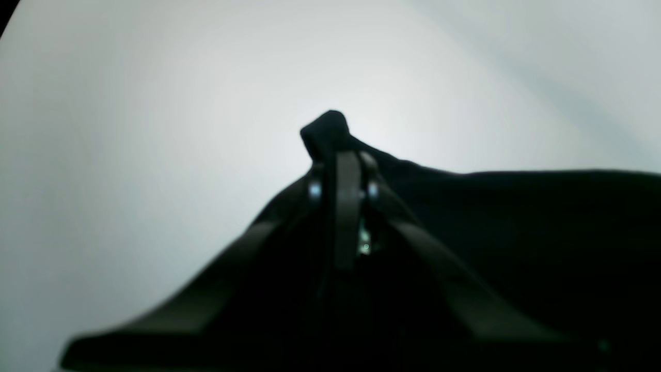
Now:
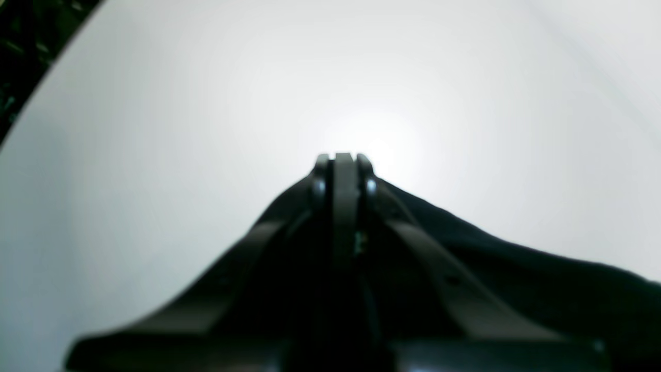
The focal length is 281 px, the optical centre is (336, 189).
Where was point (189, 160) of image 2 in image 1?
out of view
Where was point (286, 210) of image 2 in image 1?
on the gripper
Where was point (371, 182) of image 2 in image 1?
on the gripper
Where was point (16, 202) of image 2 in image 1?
out of view
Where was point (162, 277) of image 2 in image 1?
out of view
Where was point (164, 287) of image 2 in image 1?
out of view
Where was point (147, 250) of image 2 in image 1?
out of view
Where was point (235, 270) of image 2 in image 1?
on the gripper
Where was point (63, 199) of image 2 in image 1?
out of view
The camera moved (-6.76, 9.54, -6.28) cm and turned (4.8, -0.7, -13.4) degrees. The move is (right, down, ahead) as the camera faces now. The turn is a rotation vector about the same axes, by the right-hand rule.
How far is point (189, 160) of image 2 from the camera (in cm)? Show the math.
Same point in image 1: out of view, so can't triangulate
Estimated depth ≈ 19.1 cm
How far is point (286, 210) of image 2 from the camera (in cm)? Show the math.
Same point in image 1: it moves with the camera, so can't triangulate
Estimated depth ≈ 9.0 cm
